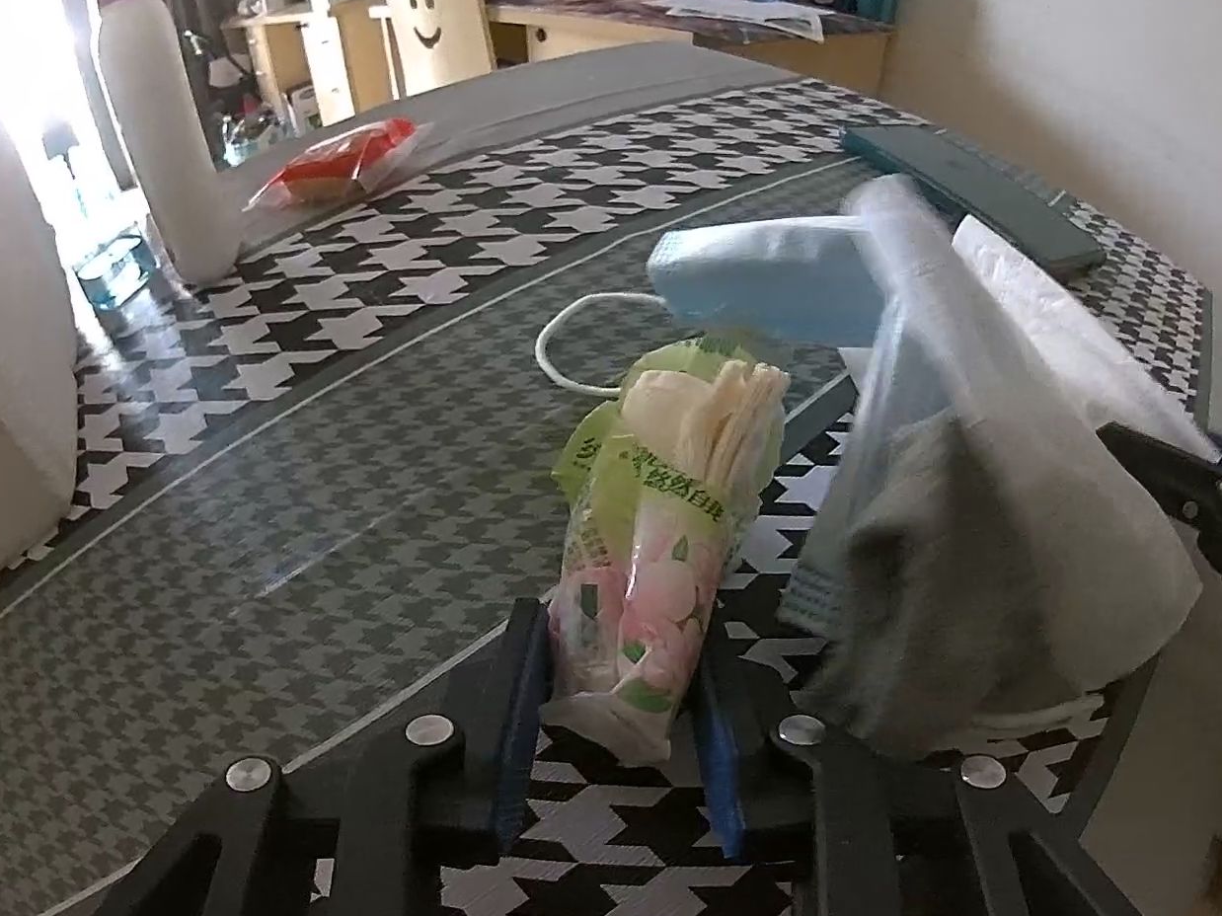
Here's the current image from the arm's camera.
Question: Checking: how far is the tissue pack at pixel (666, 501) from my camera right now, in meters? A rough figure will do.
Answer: 0.10 m.

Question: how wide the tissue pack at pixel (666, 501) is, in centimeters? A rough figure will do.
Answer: 3 cm.

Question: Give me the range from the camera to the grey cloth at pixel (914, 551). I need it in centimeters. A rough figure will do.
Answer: 8 cm.

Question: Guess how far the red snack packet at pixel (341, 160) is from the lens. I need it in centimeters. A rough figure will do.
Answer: 26 cm.

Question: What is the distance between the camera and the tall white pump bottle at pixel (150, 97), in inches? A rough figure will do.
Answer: 6 in.

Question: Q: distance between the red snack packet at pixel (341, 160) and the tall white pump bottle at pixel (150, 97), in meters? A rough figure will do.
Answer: 0.11 m.

